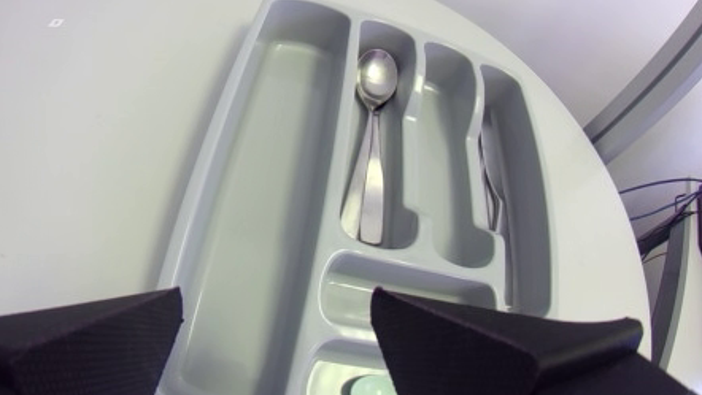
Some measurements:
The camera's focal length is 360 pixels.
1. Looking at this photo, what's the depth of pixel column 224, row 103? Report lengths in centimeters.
22.7 cm.
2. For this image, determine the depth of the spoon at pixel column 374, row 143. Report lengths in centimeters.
31.1 cm.
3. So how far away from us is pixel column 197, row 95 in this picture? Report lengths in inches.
11.4 in.
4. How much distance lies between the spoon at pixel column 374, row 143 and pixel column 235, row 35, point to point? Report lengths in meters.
0.188 m.
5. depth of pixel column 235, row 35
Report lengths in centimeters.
34.0 cm.
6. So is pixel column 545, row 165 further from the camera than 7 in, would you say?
Yes.
